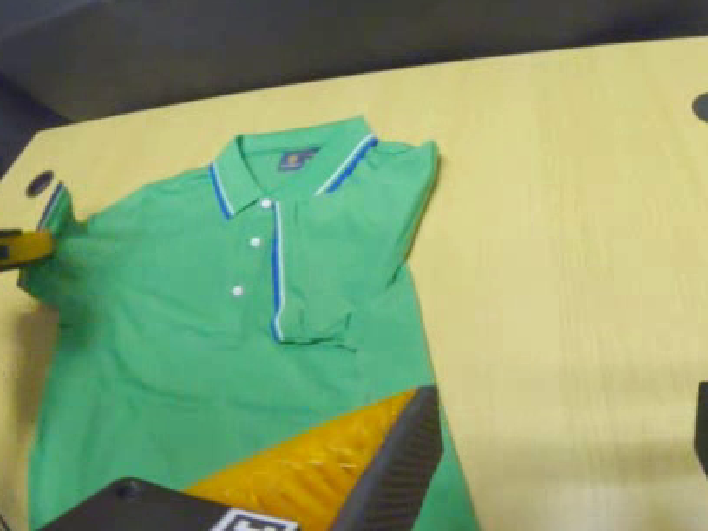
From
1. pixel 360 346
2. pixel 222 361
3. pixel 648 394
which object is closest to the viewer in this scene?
pixel 648 394

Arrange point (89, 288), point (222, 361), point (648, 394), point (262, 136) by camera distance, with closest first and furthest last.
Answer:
1. point (648, 394)
2. point (222, 361)
3. point (89, 288)
4. point (262, 136)

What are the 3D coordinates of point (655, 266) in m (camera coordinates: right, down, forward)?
(0.195, 0.006, 0.332)

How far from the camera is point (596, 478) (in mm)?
263

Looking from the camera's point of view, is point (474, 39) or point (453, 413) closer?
point (453, 413)

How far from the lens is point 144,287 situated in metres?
0.473

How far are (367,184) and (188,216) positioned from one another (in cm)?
18.6

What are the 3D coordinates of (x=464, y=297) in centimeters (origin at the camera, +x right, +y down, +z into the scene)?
(7.3, 2.5, 37.5)

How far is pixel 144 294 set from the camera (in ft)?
1.533

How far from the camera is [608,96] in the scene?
465mm

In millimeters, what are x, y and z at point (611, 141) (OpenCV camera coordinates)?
(214, -117, 424)

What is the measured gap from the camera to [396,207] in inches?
17.53

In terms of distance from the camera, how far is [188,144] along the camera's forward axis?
64.2 cm

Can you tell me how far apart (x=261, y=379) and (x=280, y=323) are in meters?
0.047

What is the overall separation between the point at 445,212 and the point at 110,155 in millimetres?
491

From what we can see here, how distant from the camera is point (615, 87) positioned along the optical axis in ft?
1.541

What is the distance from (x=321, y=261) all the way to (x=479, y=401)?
17.4cm

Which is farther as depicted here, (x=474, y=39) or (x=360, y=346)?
(x=474, y=39)

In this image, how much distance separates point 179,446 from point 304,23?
497mm

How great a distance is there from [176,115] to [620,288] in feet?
1.984

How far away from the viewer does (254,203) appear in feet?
1.685

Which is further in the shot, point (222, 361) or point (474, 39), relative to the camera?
point (474, 39)

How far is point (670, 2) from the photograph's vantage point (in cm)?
45.4
